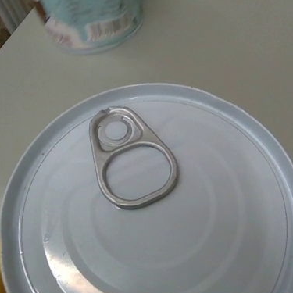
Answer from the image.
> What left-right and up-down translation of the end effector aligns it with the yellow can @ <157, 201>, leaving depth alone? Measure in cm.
right by 0.0 cm and up by 2.2 cm
